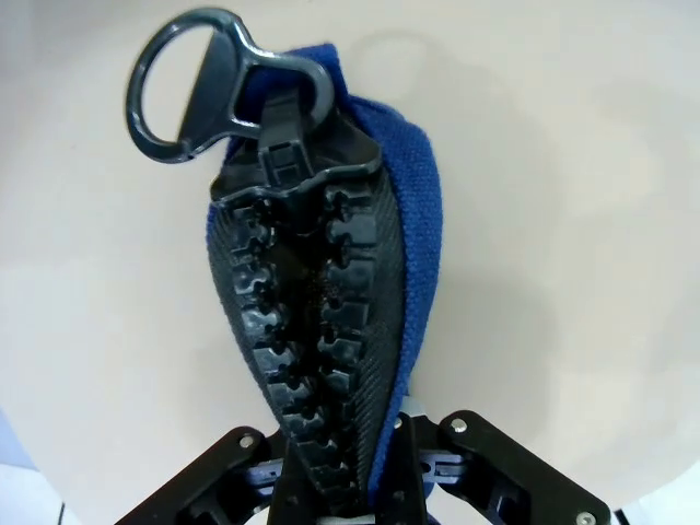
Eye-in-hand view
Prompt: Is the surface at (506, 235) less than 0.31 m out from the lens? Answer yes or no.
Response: Yes

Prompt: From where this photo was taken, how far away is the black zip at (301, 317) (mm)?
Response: It's roughly 75 mm from the lens.

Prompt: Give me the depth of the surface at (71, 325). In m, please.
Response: 0.187 m from the camera.

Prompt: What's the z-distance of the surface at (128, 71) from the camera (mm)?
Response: 145 mm from the camera.

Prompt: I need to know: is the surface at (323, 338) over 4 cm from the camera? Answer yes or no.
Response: Yes

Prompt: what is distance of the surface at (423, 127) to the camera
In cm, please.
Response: The depth is 15.9 cm.

